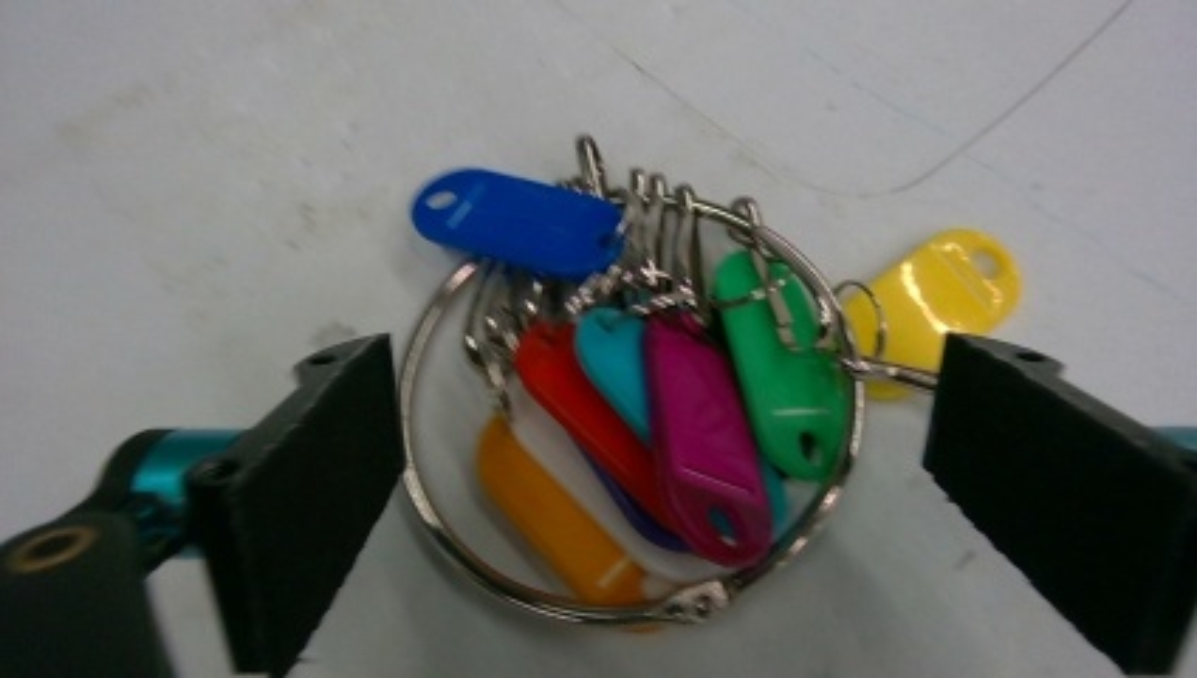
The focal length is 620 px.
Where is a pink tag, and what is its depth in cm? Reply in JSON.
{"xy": [710, 464], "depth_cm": 9.3}
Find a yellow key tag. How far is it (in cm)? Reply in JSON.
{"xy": [597, 569], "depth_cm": 10.2}
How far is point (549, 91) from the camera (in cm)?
15.5
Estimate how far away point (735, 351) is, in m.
0.11
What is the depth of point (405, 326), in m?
0.13
